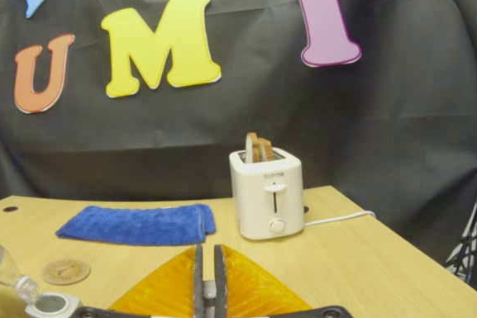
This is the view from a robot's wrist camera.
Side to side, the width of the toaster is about 12.1 centimeters.
